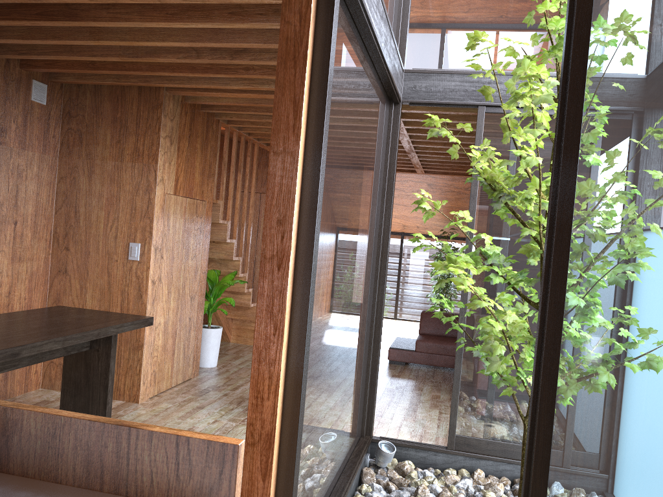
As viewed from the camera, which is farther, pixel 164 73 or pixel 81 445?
pixel 164 73

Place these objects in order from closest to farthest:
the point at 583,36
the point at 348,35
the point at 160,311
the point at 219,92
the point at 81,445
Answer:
1. the point at 81,445
2. the point at 583,36
3. the point at 348,35
4. the point at 219,92
5. the point at 160,311

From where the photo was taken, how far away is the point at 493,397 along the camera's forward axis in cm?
374

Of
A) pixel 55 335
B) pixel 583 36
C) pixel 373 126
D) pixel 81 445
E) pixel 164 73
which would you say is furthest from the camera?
pixel 164 73

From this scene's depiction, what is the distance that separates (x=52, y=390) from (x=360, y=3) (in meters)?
3.67

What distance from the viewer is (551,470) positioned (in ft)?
5.57

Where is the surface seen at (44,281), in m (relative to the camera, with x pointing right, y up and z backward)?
(-2.23, -0.23, -4.31)

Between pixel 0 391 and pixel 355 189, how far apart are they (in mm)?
2967

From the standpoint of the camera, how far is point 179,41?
3.05 meters

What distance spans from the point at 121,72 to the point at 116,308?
5.51ft

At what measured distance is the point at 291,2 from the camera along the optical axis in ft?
5.96

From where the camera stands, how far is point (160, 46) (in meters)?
3.38

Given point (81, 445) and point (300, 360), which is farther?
point (300, 360)

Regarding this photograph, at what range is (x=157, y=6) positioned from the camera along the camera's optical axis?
2.77 meters

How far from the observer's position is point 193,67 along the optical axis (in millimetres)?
3639

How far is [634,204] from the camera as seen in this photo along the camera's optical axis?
1.65m

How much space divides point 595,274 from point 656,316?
0.66 ft

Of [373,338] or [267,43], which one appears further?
[373,338]

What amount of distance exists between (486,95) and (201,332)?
3.46 meters

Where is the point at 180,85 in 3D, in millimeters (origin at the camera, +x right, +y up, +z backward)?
(-1104, 1151, -3961)

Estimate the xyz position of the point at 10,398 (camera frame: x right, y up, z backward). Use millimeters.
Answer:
(-2342, -1042, -4064)

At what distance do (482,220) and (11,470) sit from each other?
313 centimetres

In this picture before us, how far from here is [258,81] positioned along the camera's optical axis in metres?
3.85
